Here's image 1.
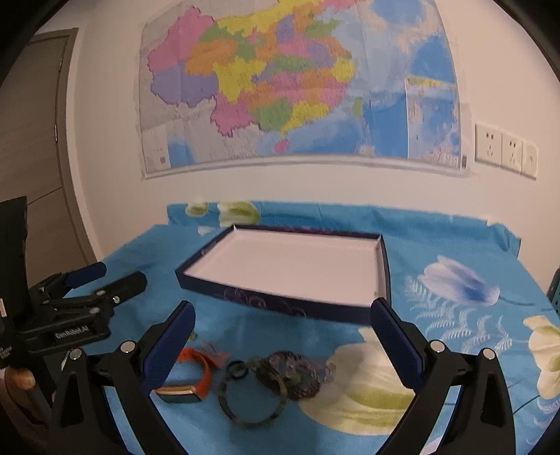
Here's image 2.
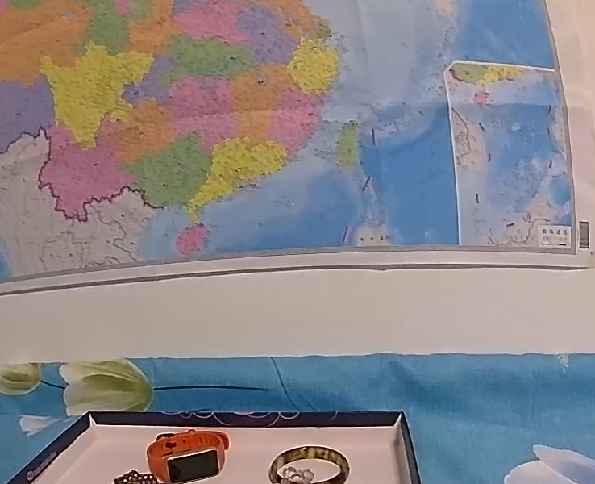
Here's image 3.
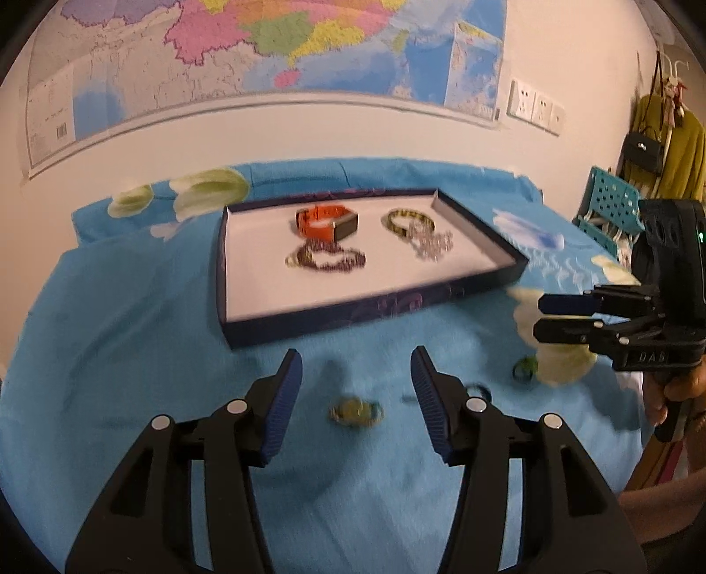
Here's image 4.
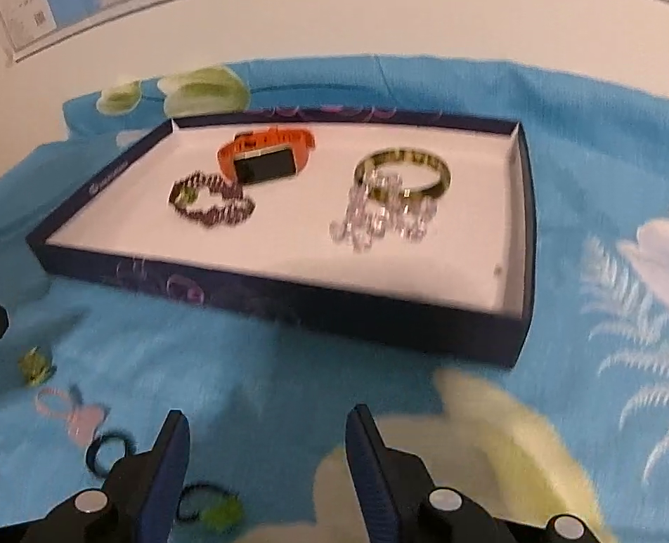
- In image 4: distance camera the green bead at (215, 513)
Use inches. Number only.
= 4.9
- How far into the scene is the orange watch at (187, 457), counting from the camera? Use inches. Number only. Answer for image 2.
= 13.6
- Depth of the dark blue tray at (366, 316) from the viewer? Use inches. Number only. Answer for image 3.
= 7.9
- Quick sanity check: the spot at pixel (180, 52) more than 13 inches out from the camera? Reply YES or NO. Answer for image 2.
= YES
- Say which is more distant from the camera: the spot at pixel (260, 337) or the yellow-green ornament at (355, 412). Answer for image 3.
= spot at pixel (260, 337)
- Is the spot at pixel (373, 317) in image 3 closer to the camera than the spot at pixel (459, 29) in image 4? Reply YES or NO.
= YES
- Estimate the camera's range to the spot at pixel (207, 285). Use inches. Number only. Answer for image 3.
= 8.6
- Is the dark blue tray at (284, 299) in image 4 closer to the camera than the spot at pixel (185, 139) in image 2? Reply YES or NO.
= YES
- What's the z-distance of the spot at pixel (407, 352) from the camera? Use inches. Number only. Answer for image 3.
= 7.4
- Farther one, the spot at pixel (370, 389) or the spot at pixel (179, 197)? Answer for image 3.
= spot at pixel (179, 197)
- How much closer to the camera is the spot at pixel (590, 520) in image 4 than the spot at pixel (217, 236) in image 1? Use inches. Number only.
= 11.4
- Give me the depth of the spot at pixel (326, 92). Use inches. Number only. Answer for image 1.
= 14.1
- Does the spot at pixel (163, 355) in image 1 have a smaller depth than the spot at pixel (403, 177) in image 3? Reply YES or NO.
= YES
